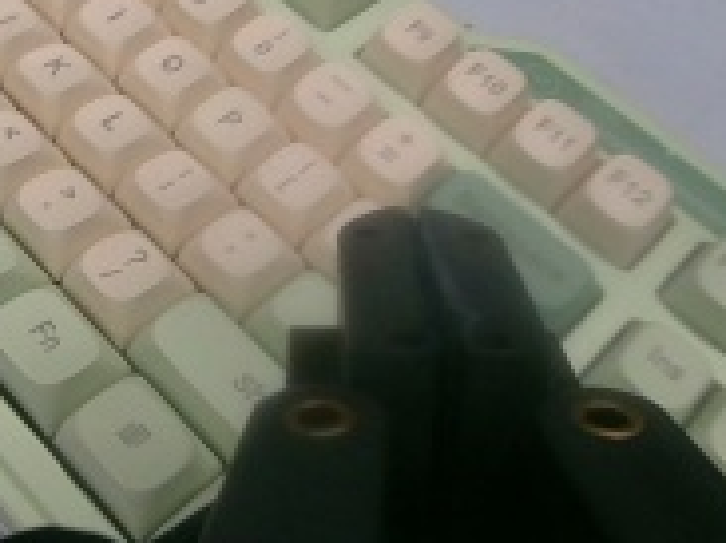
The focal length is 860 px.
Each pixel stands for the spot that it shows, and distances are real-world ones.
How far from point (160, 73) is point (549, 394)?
126 mm

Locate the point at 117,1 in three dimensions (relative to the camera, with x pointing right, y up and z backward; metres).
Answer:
(-0.054, 0.059, -0.185)

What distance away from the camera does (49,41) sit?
18.0 centimetres

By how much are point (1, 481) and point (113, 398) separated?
2.2 cm

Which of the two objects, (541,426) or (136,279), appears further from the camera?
(136,279)

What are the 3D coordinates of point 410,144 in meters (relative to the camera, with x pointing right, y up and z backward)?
(0.009, 0.026, -0.173)

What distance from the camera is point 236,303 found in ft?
0.504

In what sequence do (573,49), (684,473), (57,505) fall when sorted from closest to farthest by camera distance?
(684,473)
(57,505)
(573,49)

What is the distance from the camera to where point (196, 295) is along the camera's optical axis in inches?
5.98

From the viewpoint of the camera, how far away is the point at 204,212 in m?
0.162

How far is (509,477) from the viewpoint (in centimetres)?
8.1

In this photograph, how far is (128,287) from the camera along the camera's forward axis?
149mm

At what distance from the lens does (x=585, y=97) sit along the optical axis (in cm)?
19.5

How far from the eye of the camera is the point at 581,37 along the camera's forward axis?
10.25 inches

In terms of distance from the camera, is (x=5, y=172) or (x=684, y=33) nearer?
(x=5, y=172)

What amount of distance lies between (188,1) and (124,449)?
0.101m

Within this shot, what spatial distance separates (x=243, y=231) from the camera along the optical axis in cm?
15.9

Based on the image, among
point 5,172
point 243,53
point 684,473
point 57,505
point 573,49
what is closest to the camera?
point 684,473

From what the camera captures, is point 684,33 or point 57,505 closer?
point 57,505

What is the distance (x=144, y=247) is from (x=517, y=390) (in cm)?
9.3

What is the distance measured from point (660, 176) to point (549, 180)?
2.2 centimetres

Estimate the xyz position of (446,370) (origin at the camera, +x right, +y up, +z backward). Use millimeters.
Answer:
(8, -9, -82)

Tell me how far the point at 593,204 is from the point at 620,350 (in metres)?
0.031
